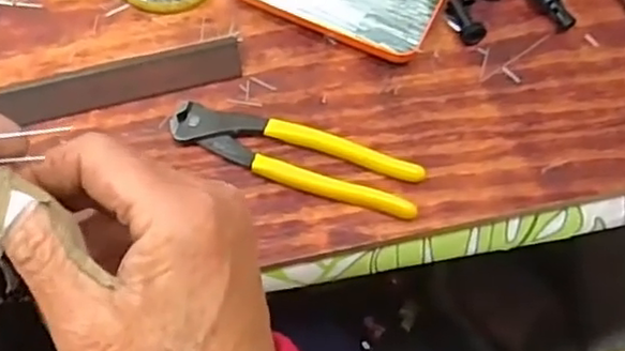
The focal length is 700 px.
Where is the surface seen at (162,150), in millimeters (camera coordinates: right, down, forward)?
(-102, -17, 469)

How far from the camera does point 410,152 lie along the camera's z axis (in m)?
0.49

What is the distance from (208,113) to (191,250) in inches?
10.01

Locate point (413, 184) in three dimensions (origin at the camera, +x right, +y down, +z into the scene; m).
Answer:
(0.065, 0.005, 0.474)

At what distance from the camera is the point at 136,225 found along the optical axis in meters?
0.23

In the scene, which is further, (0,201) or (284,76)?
(284,76)

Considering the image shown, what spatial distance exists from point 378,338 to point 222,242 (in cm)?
101.3

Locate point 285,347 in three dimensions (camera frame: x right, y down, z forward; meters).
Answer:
(-0.011, 0.063, 0.267)

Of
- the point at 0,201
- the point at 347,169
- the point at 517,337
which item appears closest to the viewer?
the point at 0,201

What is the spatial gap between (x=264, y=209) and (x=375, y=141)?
3.51 inches

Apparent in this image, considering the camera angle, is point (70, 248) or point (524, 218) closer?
point (70, 248)

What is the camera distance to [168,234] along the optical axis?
0.23 metres

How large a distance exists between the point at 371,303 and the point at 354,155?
784mm

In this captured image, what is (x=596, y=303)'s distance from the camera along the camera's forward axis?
1145 millimetres

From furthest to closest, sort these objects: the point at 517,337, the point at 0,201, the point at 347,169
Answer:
the point at 517,337 > the point at 347,169 > the point at 0,201

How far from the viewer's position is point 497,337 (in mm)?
1213

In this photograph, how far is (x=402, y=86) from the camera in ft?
1.65

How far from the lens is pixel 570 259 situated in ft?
3.87

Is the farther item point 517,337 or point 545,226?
point 517,337

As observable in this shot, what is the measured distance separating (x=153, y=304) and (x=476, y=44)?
1.208ft

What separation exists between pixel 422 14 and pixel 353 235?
0.568 feet

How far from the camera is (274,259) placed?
0.44 metres

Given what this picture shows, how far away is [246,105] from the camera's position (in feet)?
1.60
